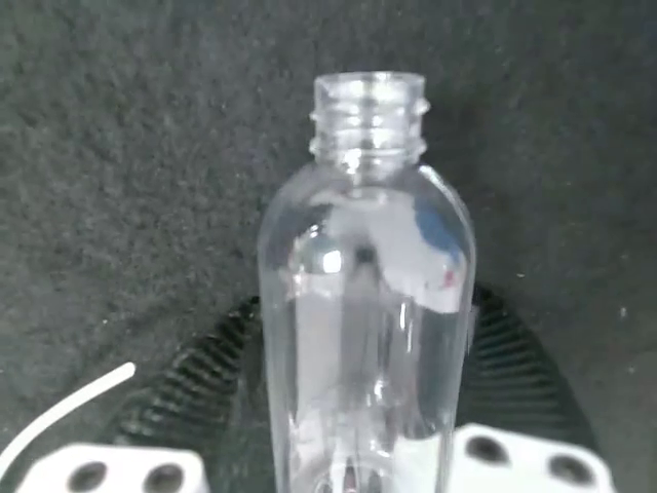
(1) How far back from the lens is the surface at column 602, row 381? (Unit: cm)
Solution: 13.1 cm
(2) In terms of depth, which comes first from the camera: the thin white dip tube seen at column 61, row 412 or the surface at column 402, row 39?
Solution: the surface at column 402, row 39
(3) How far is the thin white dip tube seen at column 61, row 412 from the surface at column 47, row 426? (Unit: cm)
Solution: 0.8 cm
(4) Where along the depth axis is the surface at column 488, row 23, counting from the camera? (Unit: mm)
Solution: 93 mm
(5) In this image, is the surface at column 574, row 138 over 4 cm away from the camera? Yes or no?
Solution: yes
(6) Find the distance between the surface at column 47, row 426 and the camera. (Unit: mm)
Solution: 139 mm
